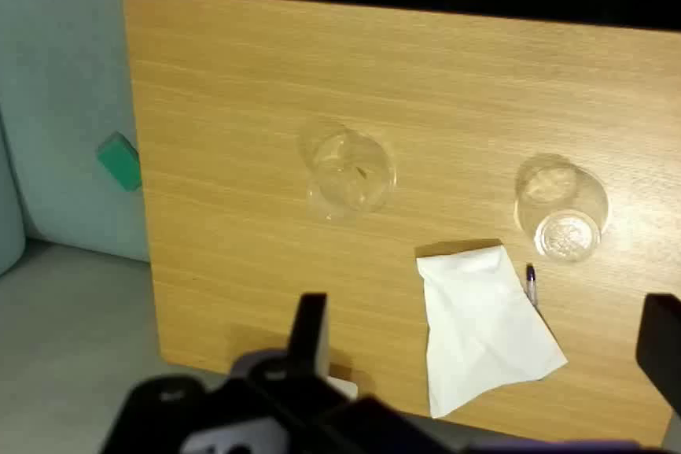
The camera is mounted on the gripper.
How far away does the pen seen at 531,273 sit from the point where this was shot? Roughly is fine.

Around 62 centimeters.

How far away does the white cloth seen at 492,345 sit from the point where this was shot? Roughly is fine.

Around 67 centimeters.

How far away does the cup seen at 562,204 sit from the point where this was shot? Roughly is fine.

Around 58 centimeters.

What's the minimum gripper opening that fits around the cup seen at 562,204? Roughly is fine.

Around 9 centimeters.

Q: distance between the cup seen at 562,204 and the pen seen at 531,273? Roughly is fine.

Around 8 centimeters.

